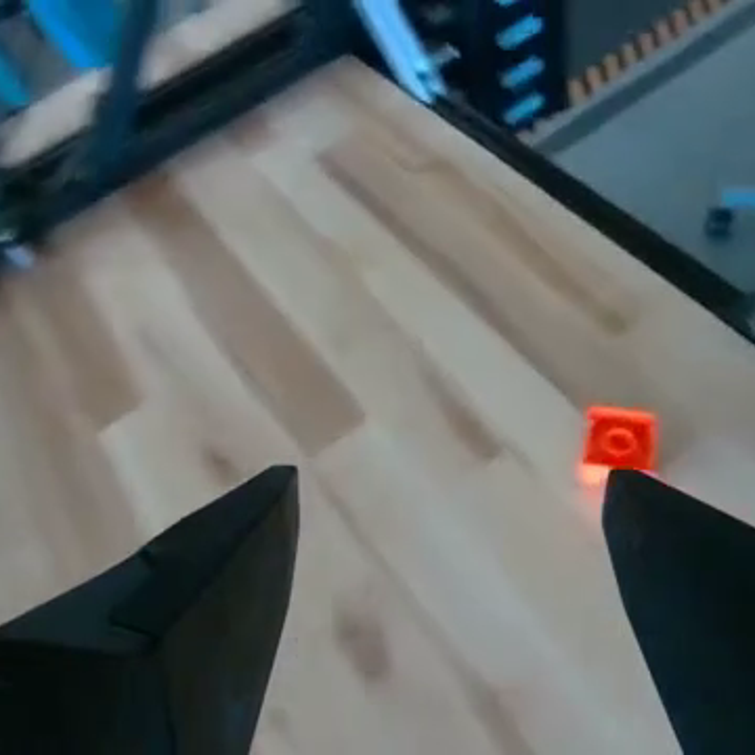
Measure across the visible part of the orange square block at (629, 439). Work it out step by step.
Real size ≈ 3.2 cm
Endpoints: (586, 435), (657, 442)
Size in the image = √((657 - 586)² + (442 - 435)²) = 71 px
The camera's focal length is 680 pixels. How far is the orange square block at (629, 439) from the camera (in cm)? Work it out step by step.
Depth = focal length · real size / size in the image = 680 · 3.2 / 71 = 30.6 cm
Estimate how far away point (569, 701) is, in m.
0.279
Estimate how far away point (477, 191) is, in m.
0.445
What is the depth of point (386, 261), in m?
0.429
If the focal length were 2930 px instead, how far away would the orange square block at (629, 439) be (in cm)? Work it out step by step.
Depth = focal length · real size / size in the image = 2930 · 3.2 / 71 = 132.1 cm
